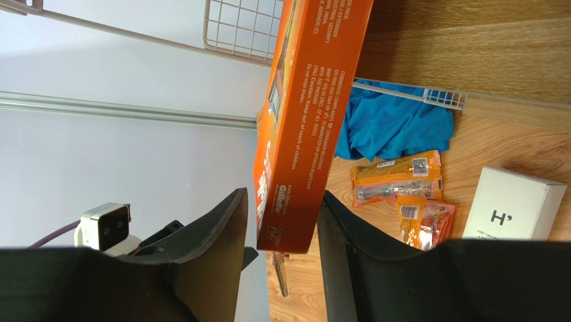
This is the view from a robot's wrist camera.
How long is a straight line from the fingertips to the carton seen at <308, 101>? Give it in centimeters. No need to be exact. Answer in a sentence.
The carton seen at <308, 101> lies roughly 6 centimeters from the fingertips.
